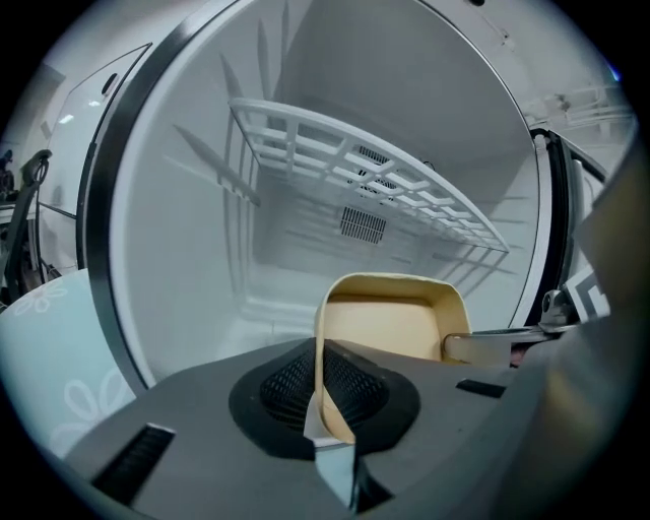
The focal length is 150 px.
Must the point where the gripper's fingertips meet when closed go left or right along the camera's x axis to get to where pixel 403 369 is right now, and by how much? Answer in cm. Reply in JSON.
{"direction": "right", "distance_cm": 3.1}

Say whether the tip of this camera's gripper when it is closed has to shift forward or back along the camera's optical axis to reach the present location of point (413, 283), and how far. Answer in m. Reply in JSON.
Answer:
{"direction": "forward", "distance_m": 0.030}

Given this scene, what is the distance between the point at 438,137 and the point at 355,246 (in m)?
0.266

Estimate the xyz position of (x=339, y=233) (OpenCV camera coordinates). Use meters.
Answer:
(0.025, -0.047, 0.259)

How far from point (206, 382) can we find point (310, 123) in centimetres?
13.2

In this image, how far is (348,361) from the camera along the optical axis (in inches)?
3.02

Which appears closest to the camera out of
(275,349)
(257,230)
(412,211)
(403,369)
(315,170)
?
(403,369)

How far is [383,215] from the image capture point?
268 millimetres

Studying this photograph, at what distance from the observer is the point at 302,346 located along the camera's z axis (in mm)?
93

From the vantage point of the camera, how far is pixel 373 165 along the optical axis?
4.02 inches

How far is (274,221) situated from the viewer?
0.752ft

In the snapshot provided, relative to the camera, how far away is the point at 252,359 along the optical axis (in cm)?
7.0

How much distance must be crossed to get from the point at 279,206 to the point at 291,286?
0.135 m

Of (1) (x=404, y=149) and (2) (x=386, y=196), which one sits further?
(1) (x=404, y=149)

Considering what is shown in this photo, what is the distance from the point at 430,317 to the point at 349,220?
189 mm

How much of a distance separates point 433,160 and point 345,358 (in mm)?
397

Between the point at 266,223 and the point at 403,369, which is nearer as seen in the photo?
the point at 403,369

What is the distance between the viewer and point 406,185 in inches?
4.38

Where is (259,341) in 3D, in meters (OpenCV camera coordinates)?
(-0.096, 0.121, 0.201)

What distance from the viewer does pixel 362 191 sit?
0.161m

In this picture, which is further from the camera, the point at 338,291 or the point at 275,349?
the point at 338,291

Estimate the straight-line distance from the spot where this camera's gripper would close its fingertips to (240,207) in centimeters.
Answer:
14.0

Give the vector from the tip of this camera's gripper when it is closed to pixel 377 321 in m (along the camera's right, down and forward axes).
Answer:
(0.044, 0.008, 0.033)

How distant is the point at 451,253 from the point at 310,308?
0.970 feet

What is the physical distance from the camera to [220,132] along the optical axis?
2.38 inches

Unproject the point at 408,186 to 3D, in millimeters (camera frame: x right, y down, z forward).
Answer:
(70, -62, 112)

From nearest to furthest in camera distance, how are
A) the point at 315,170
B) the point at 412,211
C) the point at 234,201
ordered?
the point at 234,201, the point at 315,170, the point at 412,211
